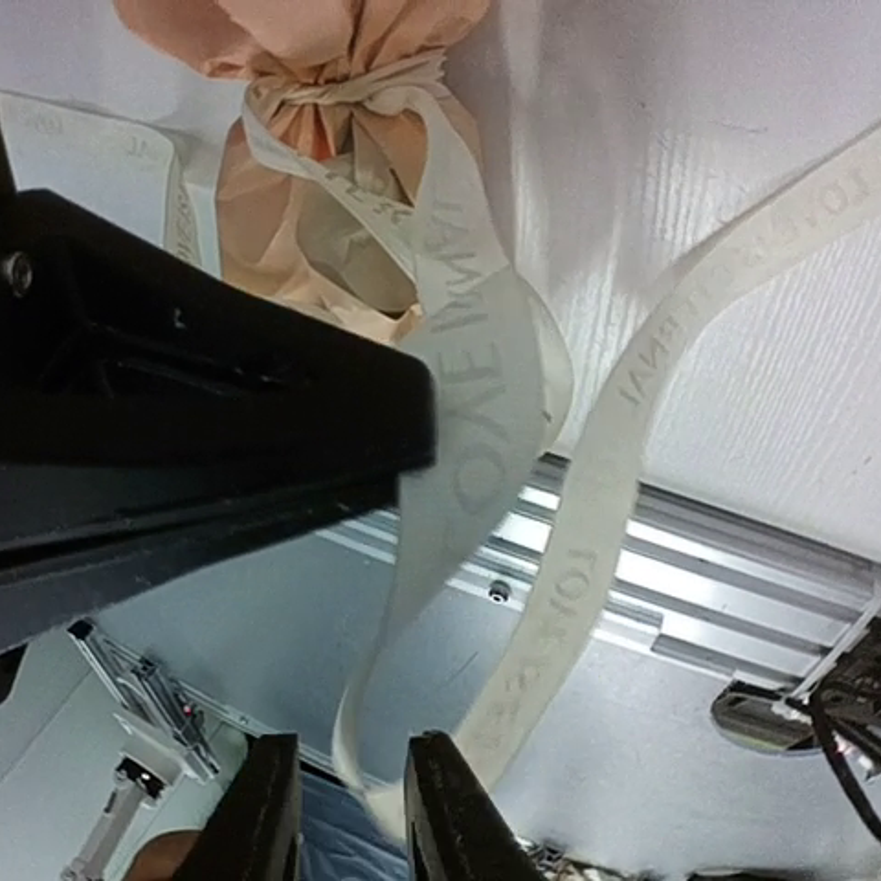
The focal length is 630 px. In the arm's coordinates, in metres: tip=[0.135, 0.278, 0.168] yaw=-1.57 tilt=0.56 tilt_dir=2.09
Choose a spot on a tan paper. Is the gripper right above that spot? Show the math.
Tan paper: at (312, 55)
Spot straight below the gripper: (592, 295)
Offset right in the image ≈ -0.071 m
Offset up in the image ≈ 0.081 m
Image right, in the arm's axes = (cos(yaw), sin(yaw)) = (cos(-1.57), sin(-1.57)) = (0.001, -1.000)
Image up, in the arm's axes = (-sin(yaw), cos(yaw)) = (1.000, 0.001)
Move = offset right × image right + offset up × image up = -0.071 × (0.001, -1.000) + 0.081 × (1.000, 0.001) = (0.081, 0.071) m
New position = tip + move = (0.135, 0.278) + (0.081, 0.071) = (0.216, 0.349) m
Distance to move = √(0.081² + 0.071²) = 0.108 m
Lined up (within 0.02 m)? 0.108 ≥ 0.02, so no
